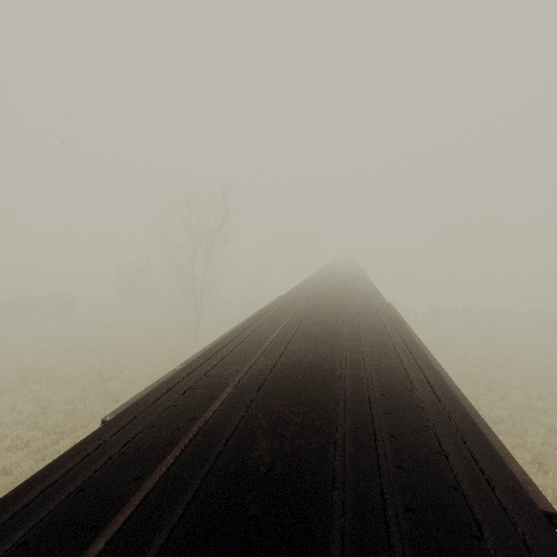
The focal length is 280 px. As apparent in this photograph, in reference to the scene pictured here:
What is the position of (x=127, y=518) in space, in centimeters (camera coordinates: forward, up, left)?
(153, -131, 83)

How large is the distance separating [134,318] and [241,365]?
86.1 feet

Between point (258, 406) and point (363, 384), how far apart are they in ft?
4.09

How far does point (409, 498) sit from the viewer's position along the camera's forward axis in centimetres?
173

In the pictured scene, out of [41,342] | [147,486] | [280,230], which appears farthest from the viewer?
[280,230]

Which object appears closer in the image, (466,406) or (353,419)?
(353,419)

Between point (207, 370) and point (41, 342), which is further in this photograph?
point (41, 342)

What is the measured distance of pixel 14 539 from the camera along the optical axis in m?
1.48

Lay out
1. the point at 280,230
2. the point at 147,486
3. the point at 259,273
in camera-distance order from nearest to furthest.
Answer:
the point at 147,486
the point at 259,273
the point at 280,230

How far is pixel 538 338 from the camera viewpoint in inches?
855

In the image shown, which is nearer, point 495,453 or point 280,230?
point 495,453

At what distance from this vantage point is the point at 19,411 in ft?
38.0

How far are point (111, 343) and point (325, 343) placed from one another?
1962cm

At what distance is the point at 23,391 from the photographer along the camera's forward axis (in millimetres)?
12641

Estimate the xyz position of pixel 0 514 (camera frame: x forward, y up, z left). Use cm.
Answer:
(171, -145, 170)

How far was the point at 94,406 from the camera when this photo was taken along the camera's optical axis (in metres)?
11.6

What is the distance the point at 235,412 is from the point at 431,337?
74.8ft

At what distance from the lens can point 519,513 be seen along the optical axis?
1792mm

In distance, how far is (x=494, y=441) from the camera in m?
2.53
